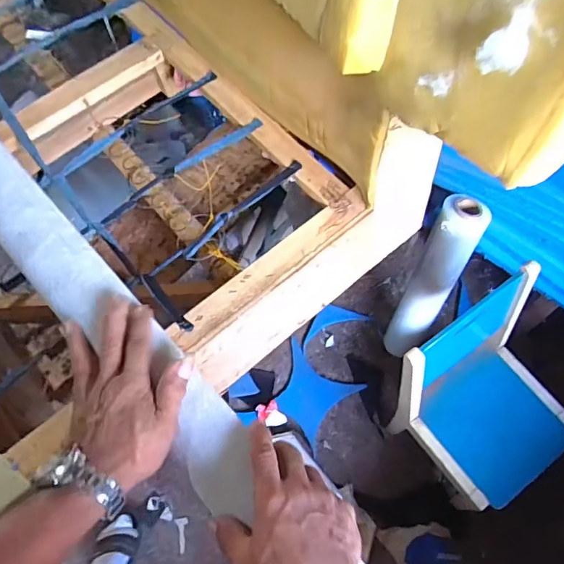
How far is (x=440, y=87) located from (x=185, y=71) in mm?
598

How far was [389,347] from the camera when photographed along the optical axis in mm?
1288

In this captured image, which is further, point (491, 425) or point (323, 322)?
point (323, 322)

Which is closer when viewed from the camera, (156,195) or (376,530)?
(156,195)

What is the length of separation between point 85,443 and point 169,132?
1.455 meters

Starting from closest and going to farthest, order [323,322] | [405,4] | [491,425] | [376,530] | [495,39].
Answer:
[495,39], [405,4], [491,425], [376,530], [323,322]

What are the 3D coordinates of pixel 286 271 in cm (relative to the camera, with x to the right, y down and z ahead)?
(1.0, -1.4, 72.3)

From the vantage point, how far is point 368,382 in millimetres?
1289

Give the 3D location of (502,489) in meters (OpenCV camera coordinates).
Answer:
(0.494, 0.467, 0.973)

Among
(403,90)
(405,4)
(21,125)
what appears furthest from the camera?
(21,125)

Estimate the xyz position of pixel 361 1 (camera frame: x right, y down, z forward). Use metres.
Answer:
(0.082, -0.275, 0.488)

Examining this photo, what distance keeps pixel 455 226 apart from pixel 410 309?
30.2cm

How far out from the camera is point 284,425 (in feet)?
4.122

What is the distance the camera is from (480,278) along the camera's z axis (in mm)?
1342

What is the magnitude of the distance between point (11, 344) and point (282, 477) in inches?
30.40

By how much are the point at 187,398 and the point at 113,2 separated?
892mm

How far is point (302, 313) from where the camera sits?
86.6cm

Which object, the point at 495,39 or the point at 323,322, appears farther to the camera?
the point at 323,322

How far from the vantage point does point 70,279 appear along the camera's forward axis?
0.528 m

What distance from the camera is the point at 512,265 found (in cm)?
102.9

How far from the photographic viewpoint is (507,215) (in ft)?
3.197

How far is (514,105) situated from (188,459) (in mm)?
445

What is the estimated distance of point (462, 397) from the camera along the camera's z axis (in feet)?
3.417
